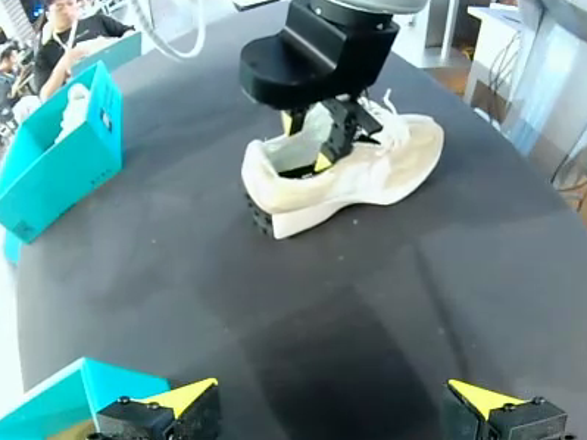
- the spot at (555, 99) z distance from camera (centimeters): 50.0
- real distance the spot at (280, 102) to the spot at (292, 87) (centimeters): 1.5
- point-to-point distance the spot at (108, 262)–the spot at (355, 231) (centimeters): 38.1
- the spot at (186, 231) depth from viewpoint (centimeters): 43.3
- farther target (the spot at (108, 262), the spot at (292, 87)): spot at (108, 262)
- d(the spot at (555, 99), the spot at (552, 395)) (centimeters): 65.2
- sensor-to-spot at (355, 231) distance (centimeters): 38.9
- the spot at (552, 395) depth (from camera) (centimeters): 22.7
